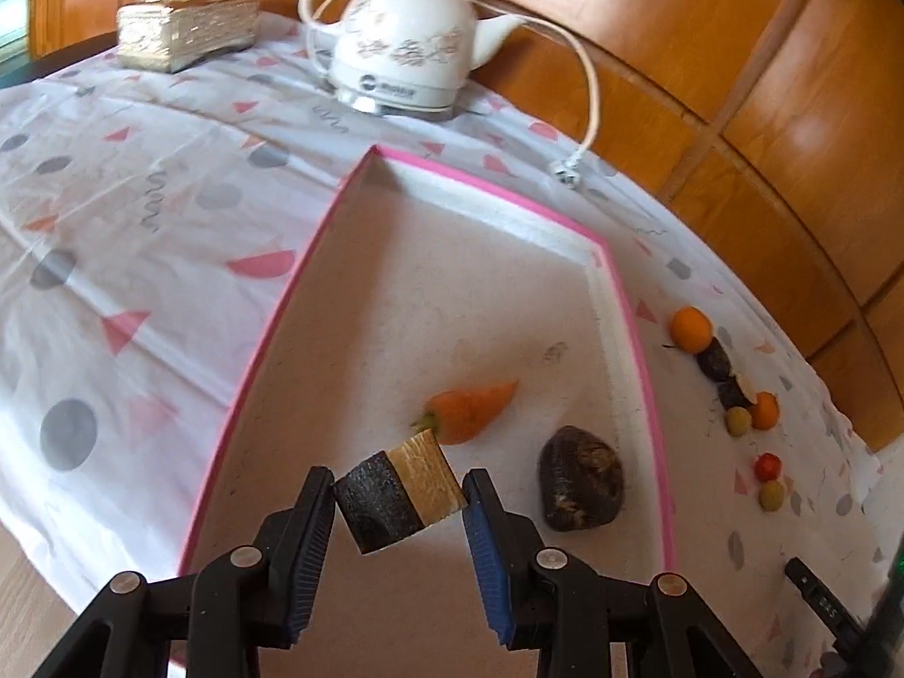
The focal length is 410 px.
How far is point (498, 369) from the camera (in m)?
0.207
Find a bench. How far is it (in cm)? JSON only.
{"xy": [64, 225], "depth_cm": 18.1}
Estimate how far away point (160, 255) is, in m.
0.189
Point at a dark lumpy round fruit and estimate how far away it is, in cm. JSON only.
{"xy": [580, 488], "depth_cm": 15.1}
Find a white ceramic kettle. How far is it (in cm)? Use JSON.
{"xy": [411, 64], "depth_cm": 31.7}
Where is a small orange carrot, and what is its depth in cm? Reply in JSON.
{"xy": [471, 411], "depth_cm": 16.5}
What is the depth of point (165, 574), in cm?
11.8
